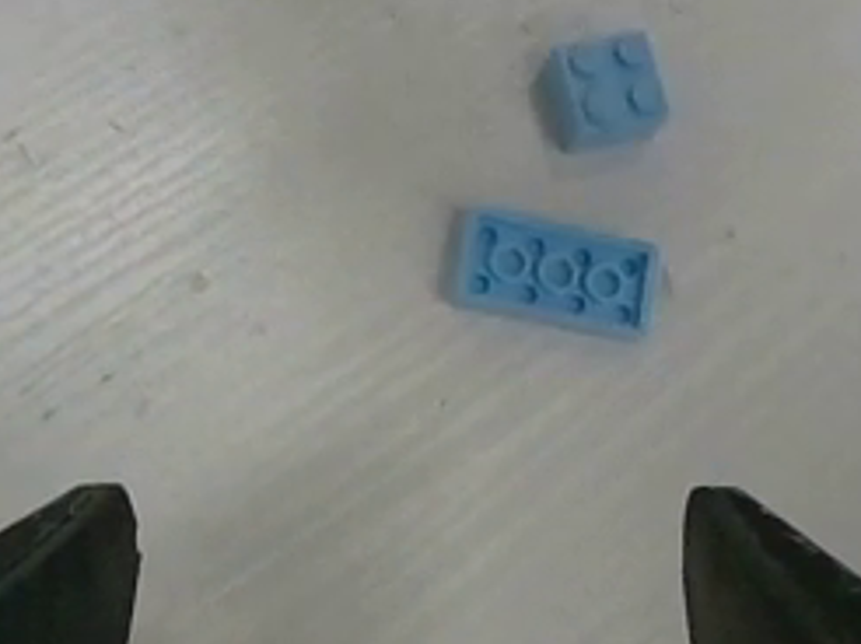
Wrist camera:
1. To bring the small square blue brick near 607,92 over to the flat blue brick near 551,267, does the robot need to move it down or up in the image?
down
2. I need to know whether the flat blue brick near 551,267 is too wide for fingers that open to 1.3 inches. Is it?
no
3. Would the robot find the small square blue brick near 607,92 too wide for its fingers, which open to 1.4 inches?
no
